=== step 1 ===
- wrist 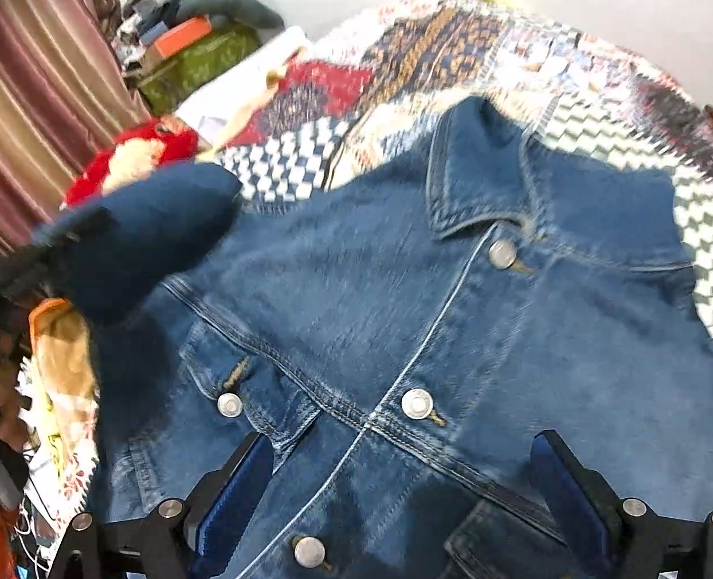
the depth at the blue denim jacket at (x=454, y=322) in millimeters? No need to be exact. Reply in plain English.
It's 191 millimeters away.
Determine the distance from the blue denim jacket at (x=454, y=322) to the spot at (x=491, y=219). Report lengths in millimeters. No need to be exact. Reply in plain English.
The distance is about 66 millimeters.
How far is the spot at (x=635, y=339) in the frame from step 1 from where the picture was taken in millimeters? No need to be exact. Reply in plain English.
Looks like 156 millimeters.
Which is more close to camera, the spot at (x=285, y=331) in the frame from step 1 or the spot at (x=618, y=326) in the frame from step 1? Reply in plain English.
the spot at (x=618, y=326) in the frame from step 1
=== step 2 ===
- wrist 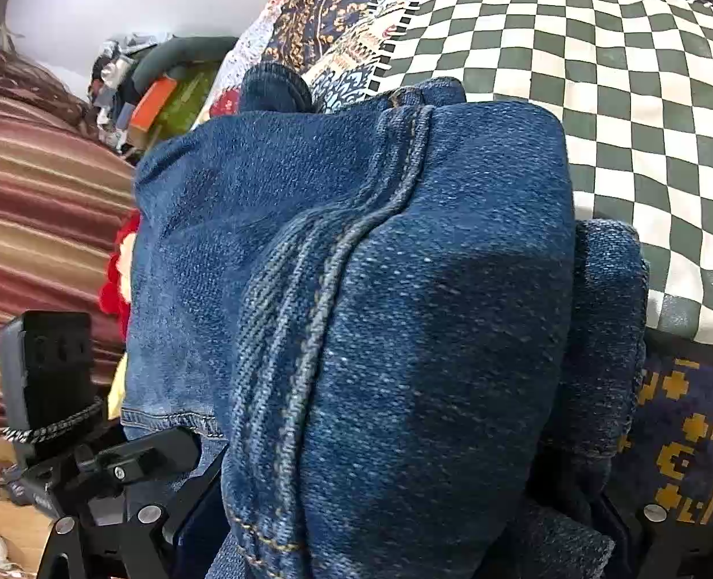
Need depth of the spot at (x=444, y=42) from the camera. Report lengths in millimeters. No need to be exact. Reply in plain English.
The camera is 124 millimeters from the spot at (x=444, y=42).
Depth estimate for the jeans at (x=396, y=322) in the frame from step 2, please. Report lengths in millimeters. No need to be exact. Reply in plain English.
It's roughly 46 millimeters from the lens.
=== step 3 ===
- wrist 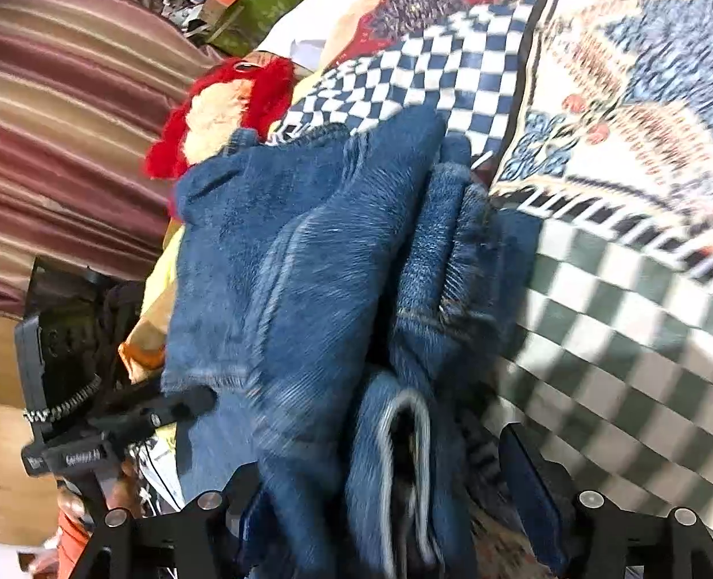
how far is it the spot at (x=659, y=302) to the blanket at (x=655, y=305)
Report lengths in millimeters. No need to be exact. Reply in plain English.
My estimate is 2 millimeters.
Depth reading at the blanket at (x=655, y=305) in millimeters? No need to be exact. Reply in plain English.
The depth is 86 millimeters.
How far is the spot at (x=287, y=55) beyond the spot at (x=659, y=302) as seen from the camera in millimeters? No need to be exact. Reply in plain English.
Depth difference is 416 millimeters.
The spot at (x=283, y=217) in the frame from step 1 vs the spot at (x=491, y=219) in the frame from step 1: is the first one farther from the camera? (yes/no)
yes
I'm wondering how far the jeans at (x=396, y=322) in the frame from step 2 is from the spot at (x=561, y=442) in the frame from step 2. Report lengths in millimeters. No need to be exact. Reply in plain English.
Best guess: 46 millimeters.
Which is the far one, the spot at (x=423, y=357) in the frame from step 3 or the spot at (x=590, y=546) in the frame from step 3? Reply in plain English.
The more distant is the spot at (x=423, y=357) in the frame from step 3.
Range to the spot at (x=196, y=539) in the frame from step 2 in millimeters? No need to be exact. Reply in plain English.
Its depth is about 62 millimeters.
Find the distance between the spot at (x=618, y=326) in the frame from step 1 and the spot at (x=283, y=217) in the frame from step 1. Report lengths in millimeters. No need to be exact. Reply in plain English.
approx 270 millimeters
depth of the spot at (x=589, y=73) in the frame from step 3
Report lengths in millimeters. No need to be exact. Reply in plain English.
The depth is 127 millimeters.
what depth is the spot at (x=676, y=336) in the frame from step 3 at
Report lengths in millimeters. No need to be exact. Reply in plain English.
79 millimeters.
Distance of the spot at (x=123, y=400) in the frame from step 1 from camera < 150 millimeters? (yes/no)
no
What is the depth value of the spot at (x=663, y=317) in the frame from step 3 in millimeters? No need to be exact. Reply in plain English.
83 millimeters.
